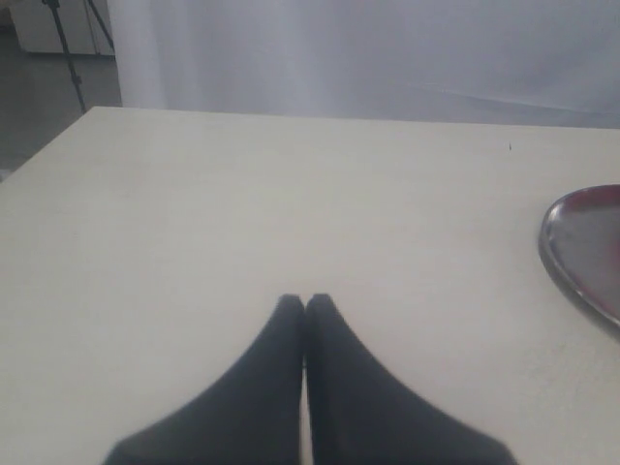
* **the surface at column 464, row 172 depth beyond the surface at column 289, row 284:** 6.3 inches
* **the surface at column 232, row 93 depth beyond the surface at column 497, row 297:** 21.5 inches
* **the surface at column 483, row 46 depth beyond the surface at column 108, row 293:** 20.5 inches
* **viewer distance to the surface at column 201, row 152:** 22.9 inches
